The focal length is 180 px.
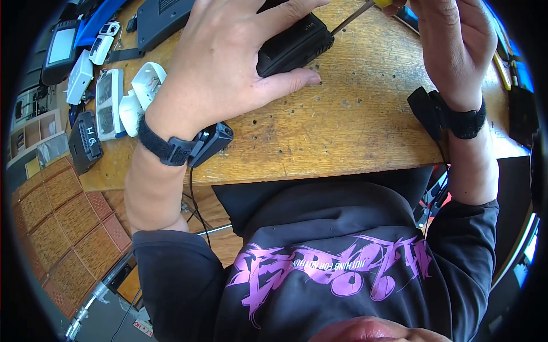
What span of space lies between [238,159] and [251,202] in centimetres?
22.0

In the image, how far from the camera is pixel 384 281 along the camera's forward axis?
0.17 metres

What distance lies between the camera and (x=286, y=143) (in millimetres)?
213

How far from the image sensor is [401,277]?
164 mm

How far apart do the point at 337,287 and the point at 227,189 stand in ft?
1.17

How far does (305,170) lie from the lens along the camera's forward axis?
22.2 centimetres

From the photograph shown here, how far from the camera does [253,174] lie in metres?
0.24

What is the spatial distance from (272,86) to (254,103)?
2.3cm

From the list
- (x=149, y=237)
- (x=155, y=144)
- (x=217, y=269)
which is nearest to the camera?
(x=155, y=144)

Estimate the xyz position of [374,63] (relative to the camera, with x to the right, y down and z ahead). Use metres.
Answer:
(0.116, -0.130, 0.153)

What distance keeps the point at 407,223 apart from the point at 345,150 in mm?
242

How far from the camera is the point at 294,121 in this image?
0.656 feet

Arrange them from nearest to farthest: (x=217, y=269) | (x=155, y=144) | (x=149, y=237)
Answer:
(x=155, y=144) < (x=149, y=237) < (x=217, y=269)

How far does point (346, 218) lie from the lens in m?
0.27

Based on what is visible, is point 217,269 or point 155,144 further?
point 217,269

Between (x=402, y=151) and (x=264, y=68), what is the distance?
198 mm

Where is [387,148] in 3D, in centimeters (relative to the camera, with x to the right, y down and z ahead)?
(14.4, -3.2, 19.2)

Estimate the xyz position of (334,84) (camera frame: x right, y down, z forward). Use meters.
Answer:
(0.068, -0.102, 0.174)

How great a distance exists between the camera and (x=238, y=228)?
1.585 feet

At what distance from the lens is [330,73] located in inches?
6.69

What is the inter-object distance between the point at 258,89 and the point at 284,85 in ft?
0.09

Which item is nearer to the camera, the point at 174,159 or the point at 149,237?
the point at 174,159
